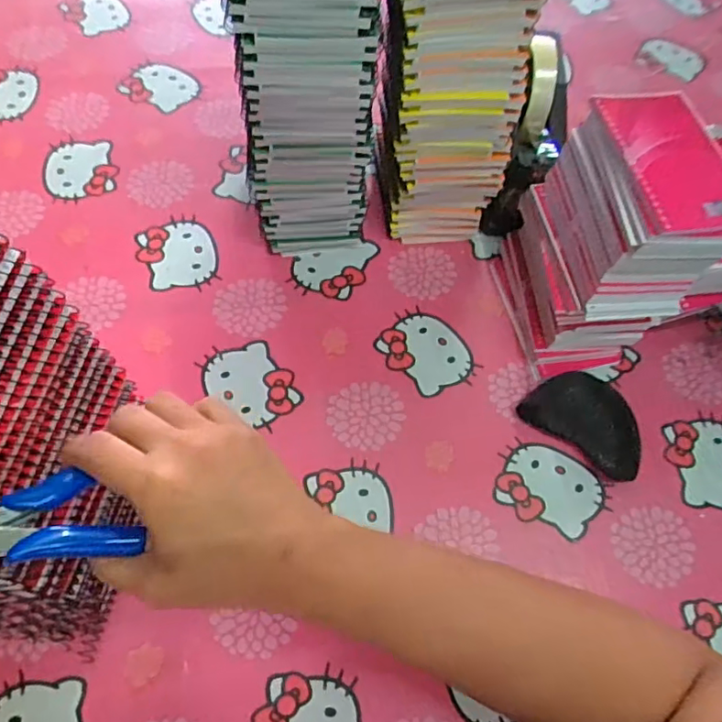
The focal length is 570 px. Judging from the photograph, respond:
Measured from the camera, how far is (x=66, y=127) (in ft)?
2.036

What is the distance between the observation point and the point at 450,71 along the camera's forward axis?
41.5 cm

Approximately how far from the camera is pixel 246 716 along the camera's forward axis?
0.393 m

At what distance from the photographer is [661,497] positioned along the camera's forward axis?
47.8cm

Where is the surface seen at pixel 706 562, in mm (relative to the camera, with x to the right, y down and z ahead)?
(277, 161, 451)

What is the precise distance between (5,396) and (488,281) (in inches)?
17.05

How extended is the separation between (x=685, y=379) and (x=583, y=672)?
0.345 m

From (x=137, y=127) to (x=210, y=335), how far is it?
0.278 metres

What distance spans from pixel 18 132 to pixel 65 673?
54.0 cm

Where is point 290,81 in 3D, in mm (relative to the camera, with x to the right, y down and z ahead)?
(-49, -195, 396)

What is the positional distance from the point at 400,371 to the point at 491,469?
0.382 feet

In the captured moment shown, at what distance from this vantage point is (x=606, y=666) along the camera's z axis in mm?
274

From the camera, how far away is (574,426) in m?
0.482

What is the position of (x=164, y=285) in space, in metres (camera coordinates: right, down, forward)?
(-0.188, -0.072, 0.540)

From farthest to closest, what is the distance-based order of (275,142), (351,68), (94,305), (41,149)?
(41,149) → (94,305) → (275,142) → (351,68)

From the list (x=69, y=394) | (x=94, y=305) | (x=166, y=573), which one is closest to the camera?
(x=166, y=573)

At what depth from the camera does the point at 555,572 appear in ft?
1.439

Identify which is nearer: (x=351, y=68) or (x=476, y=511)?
(x=351, y=68)

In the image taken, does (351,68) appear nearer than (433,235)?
Yes

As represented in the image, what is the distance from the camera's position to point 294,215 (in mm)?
525

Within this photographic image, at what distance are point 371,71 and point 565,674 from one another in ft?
1.265

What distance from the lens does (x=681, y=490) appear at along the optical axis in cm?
48.2

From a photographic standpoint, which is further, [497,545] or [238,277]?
[238,277]
